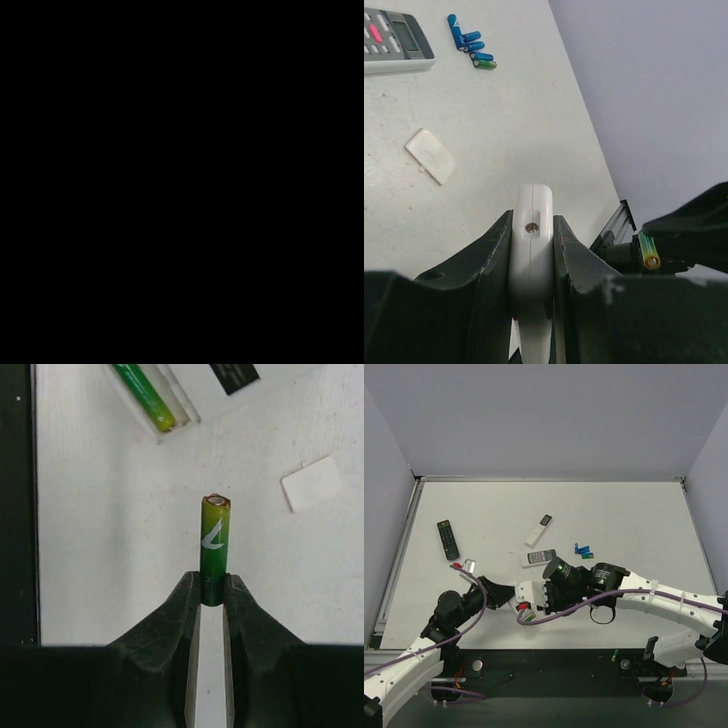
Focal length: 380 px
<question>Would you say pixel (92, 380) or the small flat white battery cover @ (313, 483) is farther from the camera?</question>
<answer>small flat white battery cover @ (313, 483)</answer>
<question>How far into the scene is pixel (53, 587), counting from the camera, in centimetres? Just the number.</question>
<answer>30.6</answer>
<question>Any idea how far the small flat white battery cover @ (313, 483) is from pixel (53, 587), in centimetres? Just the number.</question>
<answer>22.3</answer>
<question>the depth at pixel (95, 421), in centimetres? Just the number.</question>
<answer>26.9</answer>
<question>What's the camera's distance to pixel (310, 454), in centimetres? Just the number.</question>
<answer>30.0</answer>
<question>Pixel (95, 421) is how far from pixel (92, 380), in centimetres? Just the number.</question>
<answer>2.7</answer>
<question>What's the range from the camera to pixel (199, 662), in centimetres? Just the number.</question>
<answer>35.3</answer>
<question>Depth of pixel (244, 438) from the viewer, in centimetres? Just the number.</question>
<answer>28.8</answer>
